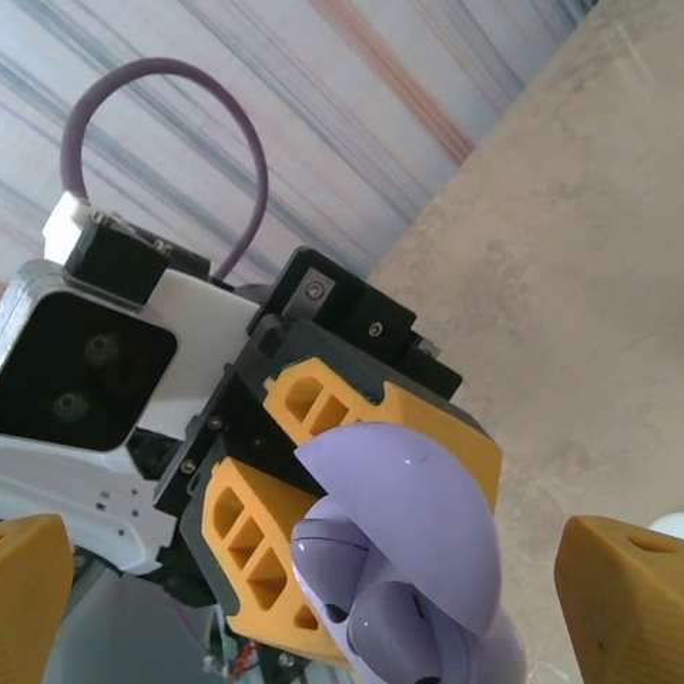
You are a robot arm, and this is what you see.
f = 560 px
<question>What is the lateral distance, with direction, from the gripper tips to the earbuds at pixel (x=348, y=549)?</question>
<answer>0.5cm right</answer>
